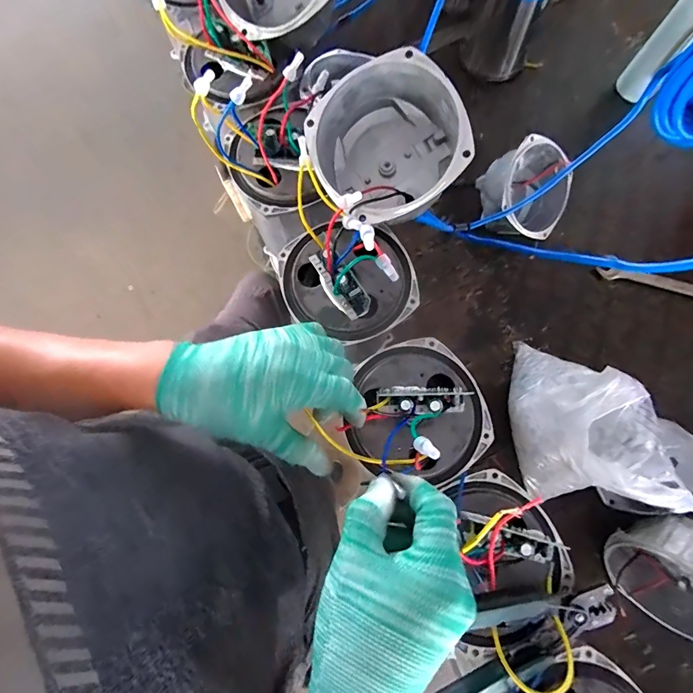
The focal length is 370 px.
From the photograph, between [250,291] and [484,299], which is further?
[250,291]

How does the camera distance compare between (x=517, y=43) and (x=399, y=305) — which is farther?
(x=517, y=43)

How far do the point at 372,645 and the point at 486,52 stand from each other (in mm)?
882

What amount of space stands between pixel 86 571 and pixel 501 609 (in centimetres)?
28.1

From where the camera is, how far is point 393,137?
38.9cm

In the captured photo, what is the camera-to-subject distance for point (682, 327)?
597mm

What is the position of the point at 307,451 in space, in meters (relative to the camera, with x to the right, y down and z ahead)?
(-0.030, 0.080, 0.286)

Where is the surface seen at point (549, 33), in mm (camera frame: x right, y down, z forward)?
(388, -598, 715)

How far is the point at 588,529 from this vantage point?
541mm

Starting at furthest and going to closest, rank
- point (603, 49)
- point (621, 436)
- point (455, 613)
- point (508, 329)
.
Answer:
1. point (603, 49)
2. point (508, 329)
3. point (621, 436)
4. point (455, 613)

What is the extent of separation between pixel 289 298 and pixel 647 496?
422 millimetres

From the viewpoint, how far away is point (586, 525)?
0.545 metres

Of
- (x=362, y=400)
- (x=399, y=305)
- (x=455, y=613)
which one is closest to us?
(x=455, y=613)

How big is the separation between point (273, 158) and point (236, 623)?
0.419m

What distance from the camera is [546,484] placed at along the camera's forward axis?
1.701 ft

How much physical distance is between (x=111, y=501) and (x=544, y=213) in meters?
0.681

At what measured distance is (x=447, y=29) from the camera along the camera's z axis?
2.499ft

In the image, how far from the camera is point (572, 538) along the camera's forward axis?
1.792 ft

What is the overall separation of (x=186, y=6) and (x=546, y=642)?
77.0cm

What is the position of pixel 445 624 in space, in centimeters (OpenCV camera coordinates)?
(5.4, 15.1, 20.3)

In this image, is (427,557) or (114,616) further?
(427,557)

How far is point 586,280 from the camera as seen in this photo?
0.601 metres

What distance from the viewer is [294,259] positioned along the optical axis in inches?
15.39
